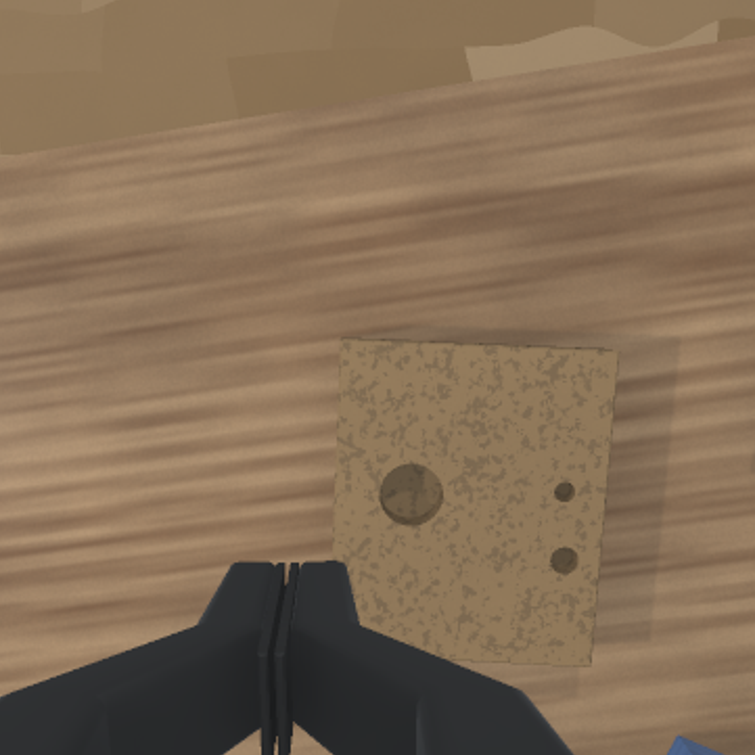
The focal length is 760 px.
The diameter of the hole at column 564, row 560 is 0.7 cm.
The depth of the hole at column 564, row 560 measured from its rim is 0.6 cm.
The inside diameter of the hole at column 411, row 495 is 1.6 cm.
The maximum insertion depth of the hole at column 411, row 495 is 0.8 cm.
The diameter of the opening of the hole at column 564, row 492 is 0.5 cm.
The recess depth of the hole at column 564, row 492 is 0.5 cm.
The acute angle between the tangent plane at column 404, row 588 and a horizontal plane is 0°.
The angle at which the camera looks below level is 86°.
